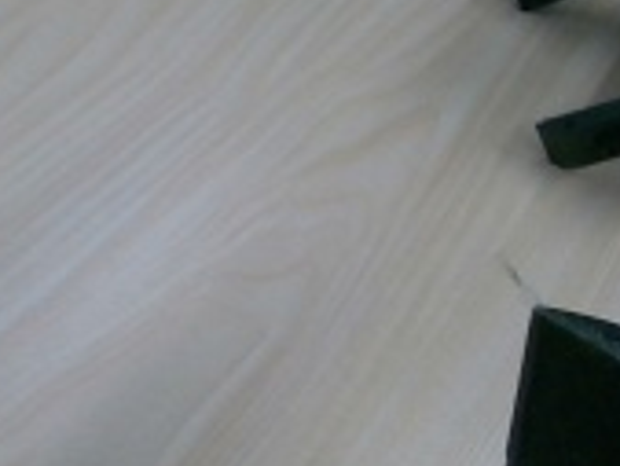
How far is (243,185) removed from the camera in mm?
288

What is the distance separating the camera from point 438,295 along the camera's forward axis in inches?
11.28

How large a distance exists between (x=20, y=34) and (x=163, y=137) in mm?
71

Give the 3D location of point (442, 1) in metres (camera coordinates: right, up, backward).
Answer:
(0.054, 0.099, -0.374)

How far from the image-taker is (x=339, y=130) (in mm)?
315

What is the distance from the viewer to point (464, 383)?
0.270 metres

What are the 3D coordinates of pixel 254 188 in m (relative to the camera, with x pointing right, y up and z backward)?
(-0.020, 0.015, -0.288)

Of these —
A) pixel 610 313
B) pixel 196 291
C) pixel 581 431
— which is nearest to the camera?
pixel 581 431

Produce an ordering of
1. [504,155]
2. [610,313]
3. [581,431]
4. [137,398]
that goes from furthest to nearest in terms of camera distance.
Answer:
[504,155] > [610,313] > [137,398] > [581,431]

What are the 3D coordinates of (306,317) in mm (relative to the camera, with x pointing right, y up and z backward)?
(-2, -28, -265)

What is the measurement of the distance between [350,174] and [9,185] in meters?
0.124

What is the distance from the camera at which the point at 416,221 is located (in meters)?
0.301

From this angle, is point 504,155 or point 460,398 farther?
point 504,155

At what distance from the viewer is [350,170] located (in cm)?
30.5

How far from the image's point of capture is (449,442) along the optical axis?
0.842 ft

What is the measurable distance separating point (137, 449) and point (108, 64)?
0.498 ft

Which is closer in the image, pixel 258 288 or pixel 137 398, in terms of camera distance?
pixel 137 398

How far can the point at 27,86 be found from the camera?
284mm

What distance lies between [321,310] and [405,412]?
0.138 ft

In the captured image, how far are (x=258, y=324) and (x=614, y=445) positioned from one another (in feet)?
0.585

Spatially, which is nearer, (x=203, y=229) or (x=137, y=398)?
(x=137, y=398)

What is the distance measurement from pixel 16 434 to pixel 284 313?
95mm

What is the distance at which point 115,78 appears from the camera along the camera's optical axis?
29.7 cm
